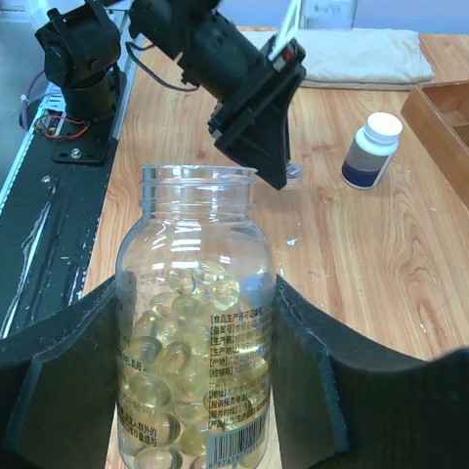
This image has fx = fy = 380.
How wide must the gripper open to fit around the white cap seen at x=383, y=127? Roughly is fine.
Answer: Around 4cm across.
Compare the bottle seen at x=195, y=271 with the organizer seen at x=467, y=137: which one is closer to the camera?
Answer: I'd say the bottle.
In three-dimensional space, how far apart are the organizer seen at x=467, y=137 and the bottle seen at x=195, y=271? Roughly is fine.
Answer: I'd say 56cm.
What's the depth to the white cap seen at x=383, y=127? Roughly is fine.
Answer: The depth is 42cm.
